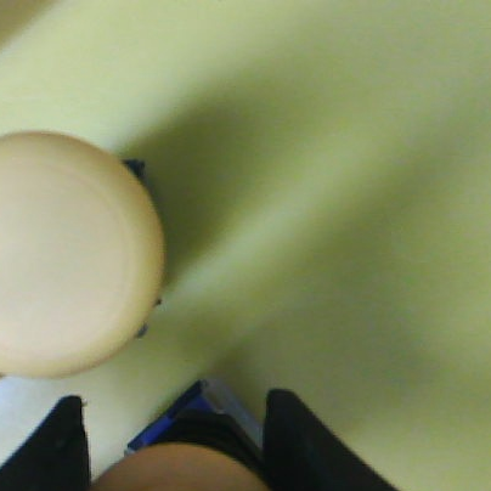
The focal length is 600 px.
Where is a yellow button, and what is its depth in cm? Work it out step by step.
Location: (40, 249)
Edges: (27, 376), (52, 134)
Size in pixels = √((52 − 27)² + (376 − 134)²) = 243 px
True size ≈ 3.7 cm
Depth = focal length × true size / size in pixels = 600 × 3.7 / 243 = 9.1 cm
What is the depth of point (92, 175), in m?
0.090
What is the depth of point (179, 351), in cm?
16.8
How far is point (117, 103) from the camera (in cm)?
16.2
